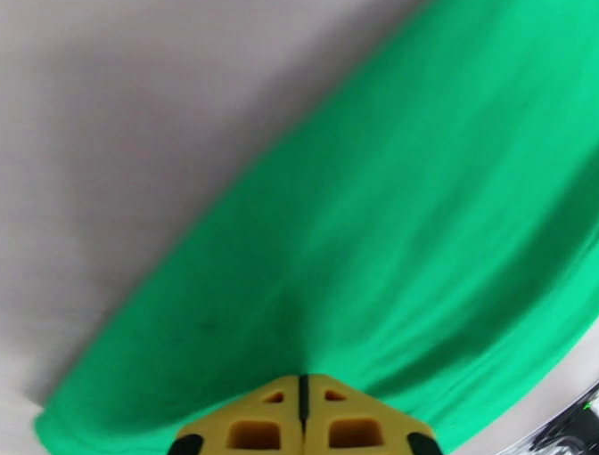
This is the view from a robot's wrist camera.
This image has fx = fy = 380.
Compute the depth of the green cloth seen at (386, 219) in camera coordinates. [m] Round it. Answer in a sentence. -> Measured from the camera, the green cloth seen at (386, 219) is 0.08 meters away.
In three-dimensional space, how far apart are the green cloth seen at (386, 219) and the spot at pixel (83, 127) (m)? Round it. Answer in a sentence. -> The green cloth seen at (386, 219) and the spot at pixel (83, 127) are 0.07 meters apart.
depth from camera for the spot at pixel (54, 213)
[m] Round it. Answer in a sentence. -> The estimated depth of the spot at pixel (54, 213) from the camera is 0.06 meters.
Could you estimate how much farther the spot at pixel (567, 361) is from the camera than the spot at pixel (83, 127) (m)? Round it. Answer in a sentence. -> Behind the spot at pixel (83, 127), at a greater camera distance, sits the spot at pixel (567, 361), by 0.16 meters.
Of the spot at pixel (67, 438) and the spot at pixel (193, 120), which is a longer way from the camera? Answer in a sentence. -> As for the spot at pixel (67, 438) and the spot at pixel (193, 120), the farther away is the spot at pixel (67, 438).
